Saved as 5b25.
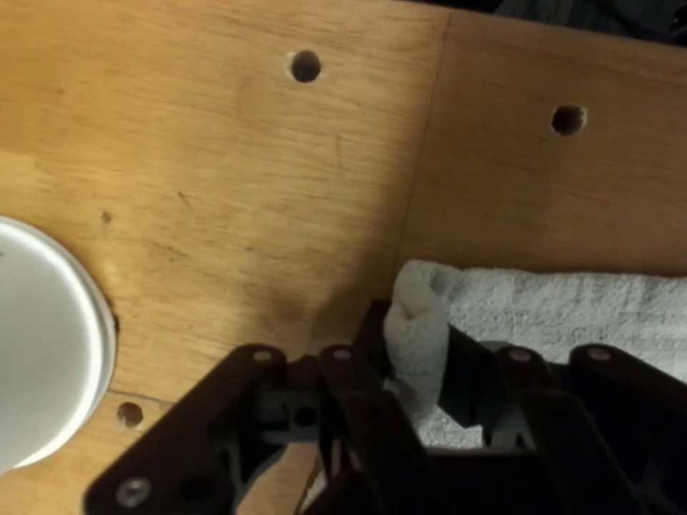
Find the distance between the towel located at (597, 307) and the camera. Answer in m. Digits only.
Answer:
0.172
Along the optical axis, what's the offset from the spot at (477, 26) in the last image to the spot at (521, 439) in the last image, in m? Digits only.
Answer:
-0.055
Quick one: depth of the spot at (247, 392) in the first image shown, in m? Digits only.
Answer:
0.111
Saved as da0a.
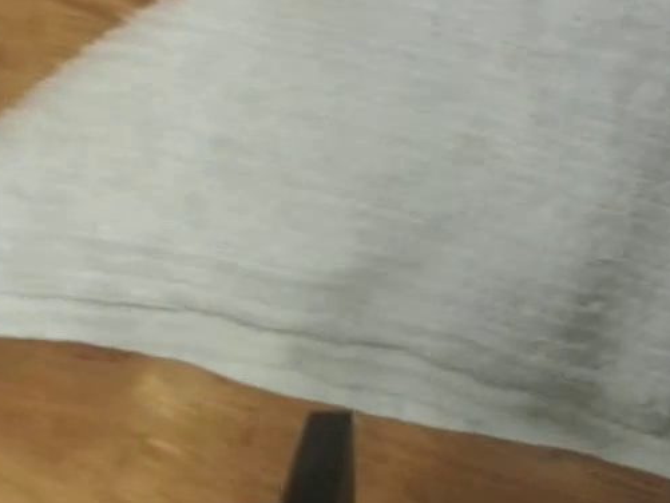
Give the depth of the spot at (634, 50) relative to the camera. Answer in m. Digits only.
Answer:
0.210
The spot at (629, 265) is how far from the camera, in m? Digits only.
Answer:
0.217
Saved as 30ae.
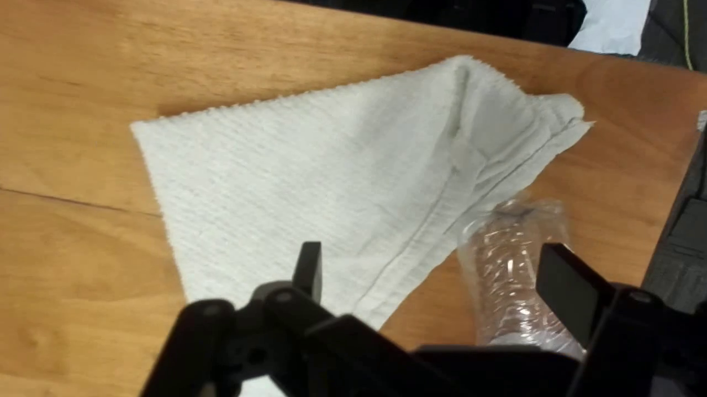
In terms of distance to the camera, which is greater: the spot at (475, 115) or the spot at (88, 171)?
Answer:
spot at (88, 171)
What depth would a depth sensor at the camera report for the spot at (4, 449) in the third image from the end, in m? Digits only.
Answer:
0.136
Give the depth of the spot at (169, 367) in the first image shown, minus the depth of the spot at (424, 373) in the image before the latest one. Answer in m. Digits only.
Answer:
-0.045
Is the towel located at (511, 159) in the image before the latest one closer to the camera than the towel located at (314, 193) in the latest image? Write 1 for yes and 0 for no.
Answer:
1
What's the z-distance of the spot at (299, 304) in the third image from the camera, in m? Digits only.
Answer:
0.111
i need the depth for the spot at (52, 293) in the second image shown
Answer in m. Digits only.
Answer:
0.216
